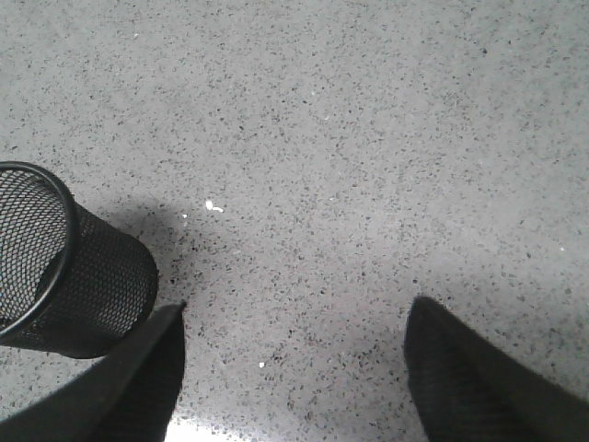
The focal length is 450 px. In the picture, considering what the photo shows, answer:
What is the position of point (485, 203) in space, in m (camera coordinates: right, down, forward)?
(0.118, -0.005, 0.284)

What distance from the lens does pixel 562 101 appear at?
305 mm

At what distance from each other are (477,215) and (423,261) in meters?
0.04

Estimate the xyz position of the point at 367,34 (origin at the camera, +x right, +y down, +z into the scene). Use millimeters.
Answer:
(53, -136, 348)

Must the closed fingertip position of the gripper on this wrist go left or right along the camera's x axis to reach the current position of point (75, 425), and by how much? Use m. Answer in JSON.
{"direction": "left", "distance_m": 0.033}

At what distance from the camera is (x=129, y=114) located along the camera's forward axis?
34.6cm

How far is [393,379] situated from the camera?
253 mm

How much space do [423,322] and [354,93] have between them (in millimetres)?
254

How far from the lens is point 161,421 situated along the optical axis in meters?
0.09

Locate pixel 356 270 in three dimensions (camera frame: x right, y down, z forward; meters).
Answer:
(0.036, 0.036, 0.279)

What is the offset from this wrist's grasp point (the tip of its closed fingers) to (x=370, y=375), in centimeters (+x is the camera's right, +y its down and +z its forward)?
(4.0, 6.1, 13.8)

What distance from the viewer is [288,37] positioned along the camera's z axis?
0.36 metres

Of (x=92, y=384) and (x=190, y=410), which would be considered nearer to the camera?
(x=92, y=384)

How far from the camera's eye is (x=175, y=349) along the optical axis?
4.00 inches

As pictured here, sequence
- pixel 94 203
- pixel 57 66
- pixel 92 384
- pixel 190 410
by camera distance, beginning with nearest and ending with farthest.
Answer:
1. pixel 92 384
2. pixel 190 410
3. pixel 94 203
4. pixel 57 66

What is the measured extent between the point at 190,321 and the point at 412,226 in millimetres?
151

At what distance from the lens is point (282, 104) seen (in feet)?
1.09

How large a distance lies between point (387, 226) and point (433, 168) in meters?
0.05

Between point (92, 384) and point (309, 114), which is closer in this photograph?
point (92, 384)

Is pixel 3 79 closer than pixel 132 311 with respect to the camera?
No

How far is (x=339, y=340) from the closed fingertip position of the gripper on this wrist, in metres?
0.15

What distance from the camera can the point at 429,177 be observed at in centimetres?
29.6

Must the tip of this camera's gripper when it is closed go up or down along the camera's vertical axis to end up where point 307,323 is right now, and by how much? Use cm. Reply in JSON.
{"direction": "down", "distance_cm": 3.5}

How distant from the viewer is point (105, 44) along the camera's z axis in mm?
376

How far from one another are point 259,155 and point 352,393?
6.55 inches

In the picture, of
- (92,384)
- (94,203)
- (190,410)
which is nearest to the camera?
(92,384)

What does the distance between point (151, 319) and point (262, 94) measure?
10.28 inches
